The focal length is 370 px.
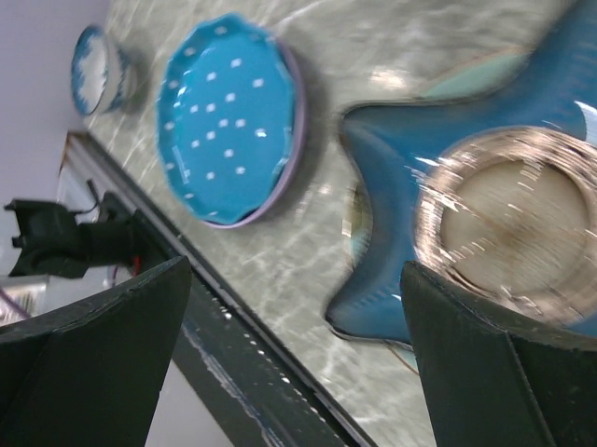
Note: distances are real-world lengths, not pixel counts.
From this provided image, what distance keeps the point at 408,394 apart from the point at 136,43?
0.559 metres

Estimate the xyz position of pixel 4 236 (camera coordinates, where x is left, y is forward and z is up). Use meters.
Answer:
(0.317, 0.381, -0.015)

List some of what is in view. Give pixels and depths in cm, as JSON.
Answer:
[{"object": "navy star-shaped plate", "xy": [392, 233], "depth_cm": 22.5}, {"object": "small blue bowl", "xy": [93, 66], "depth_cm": 52.0}]

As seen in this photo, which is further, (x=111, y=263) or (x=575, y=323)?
(x=111, y=263)

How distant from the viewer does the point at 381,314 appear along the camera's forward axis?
228 mm

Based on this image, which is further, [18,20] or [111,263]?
[18,20]

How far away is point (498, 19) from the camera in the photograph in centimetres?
23.6

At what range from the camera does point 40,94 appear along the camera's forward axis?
60.4 centimetres

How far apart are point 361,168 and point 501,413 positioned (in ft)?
0.545

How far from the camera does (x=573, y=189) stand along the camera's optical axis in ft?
0.582

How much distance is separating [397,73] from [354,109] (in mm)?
87

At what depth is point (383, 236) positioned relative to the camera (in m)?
0.223

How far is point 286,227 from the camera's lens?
1.151 ft

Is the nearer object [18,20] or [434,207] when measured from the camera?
[434,207]

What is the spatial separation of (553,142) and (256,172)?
9.39 inches

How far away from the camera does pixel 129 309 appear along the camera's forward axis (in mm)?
99

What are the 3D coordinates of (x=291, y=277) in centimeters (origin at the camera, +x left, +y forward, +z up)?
(1.3, 34.8, -5.3)

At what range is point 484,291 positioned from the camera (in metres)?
0.204
